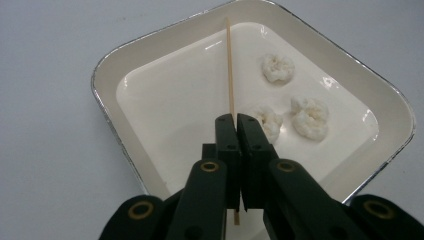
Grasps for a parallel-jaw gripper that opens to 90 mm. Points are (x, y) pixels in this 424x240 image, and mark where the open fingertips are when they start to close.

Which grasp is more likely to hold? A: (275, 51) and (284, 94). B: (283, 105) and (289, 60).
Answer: A

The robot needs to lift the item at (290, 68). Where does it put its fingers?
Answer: [[242, 80], [310, 64]]

